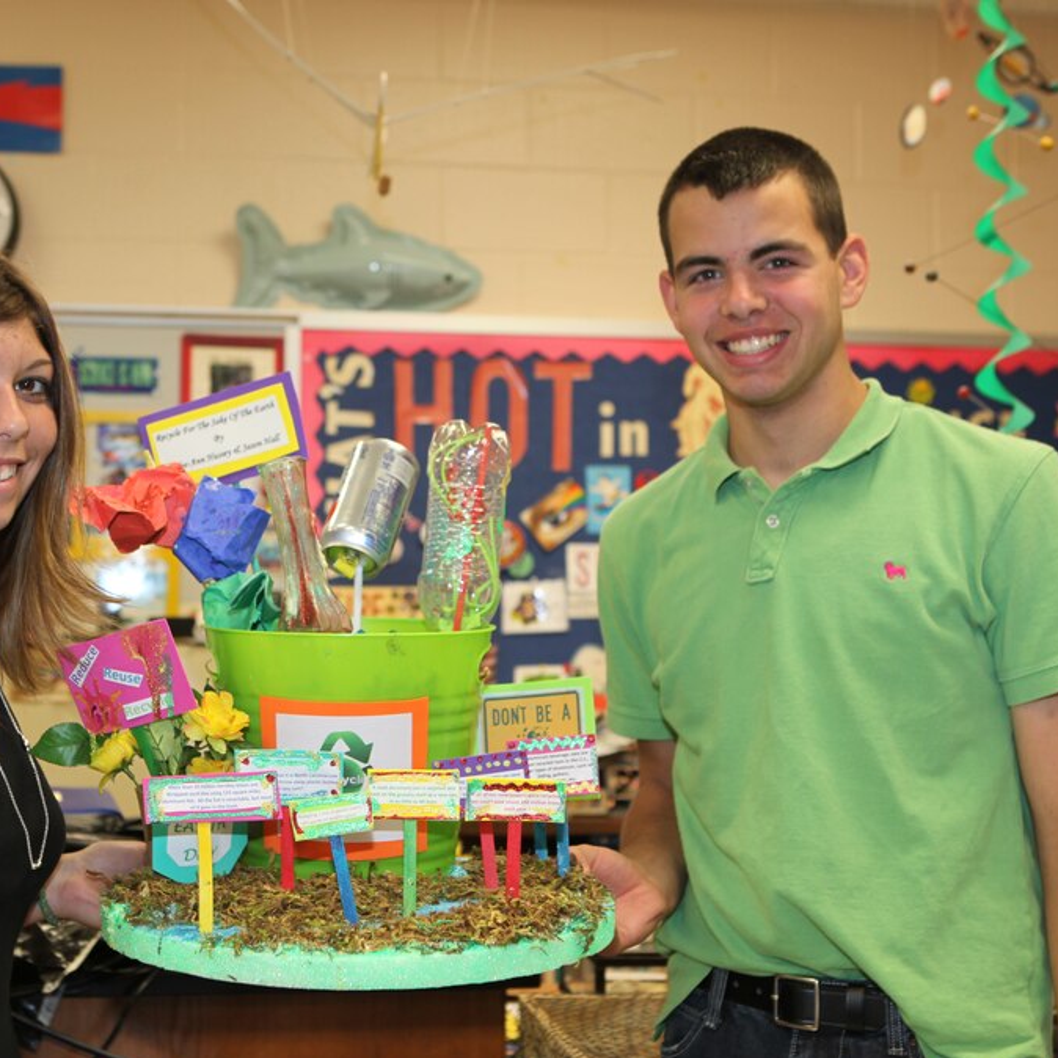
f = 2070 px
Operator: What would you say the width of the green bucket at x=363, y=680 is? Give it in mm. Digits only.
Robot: 245
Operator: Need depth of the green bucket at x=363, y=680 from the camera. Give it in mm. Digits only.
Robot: 1810
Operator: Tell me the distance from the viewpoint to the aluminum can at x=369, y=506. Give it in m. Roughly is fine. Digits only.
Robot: 1.88
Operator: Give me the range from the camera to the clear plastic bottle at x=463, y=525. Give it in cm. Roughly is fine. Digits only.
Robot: 197
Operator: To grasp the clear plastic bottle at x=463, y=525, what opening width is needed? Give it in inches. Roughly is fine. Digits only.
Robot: 3
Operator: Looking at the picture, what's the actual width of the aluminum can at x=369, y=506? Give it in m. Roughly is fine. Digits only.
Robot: 0.06
